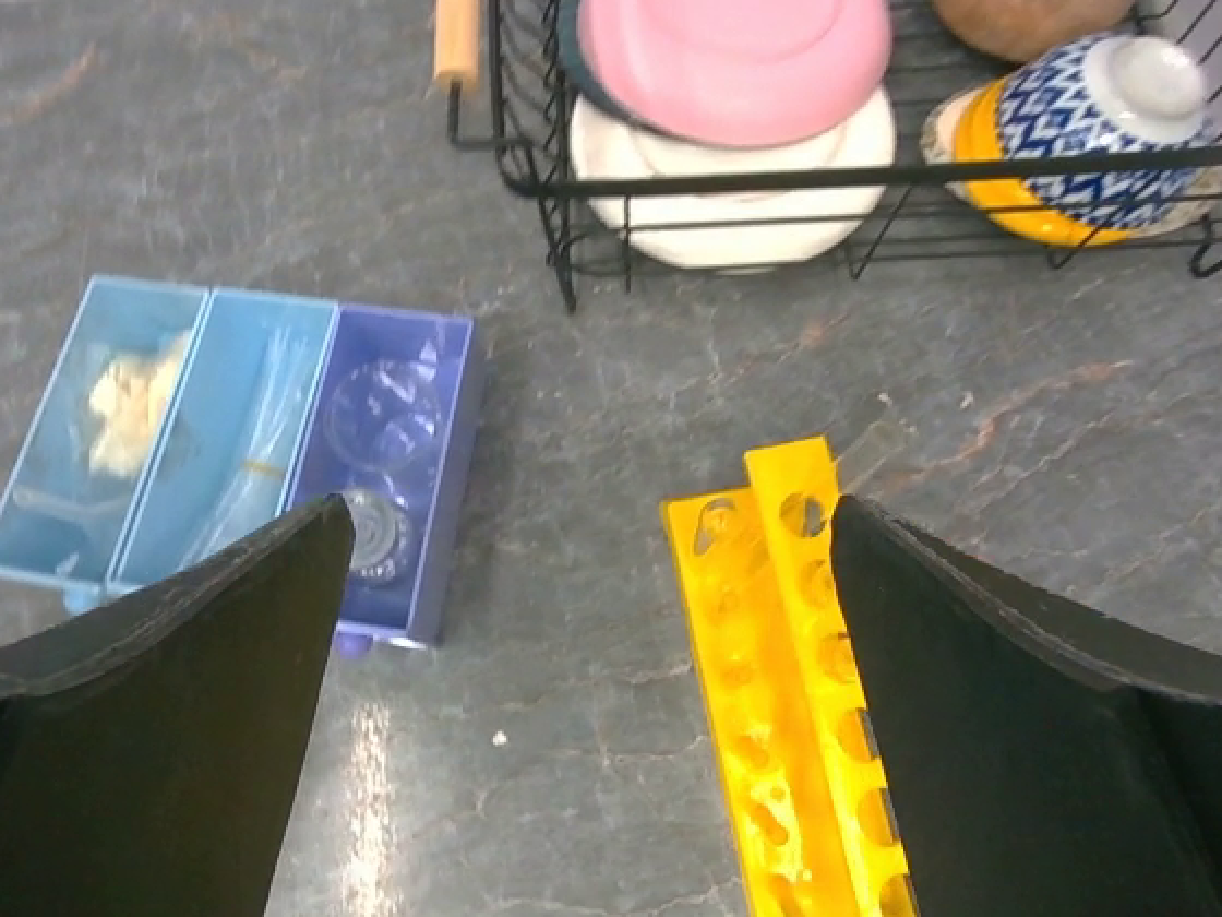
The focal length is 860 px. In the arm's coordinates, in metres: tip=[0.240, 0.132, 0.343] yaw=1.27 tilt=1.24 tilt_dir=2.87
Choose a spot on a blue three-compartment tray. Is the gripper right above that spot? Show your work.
Blue three-compartment tray: pixel (269, 429)
Where the gripper would land: (645, 665)
Error right in the image ≈ -0.218 m
Error up in the image ≈ 0.135 m
Image right, in the arm's axes = (cos(yaw), sin(yaw)) = (cos(1.27), sin(1.27)) = (0.296, 0.955)
Image up, in the arm's axes = (-sin(yaw), cos(yaw)) = (-0.955, 0.296)
Move = error right × image right + error up × image up = -0.218 × (0.296, 0.955) + 0.135 × (-0.955, 0.296) = (-0.193, -0.168) m
Goal = tip + move = (0.240, 0.132) + (-0.193, -0.168) = (0.047, -0.036) m
Distance to move = √((-0.193)² + (-0.168)²) = 0.256 m
Lined up (within 0.02 m)? 0.256 ≥ 0.02, so no
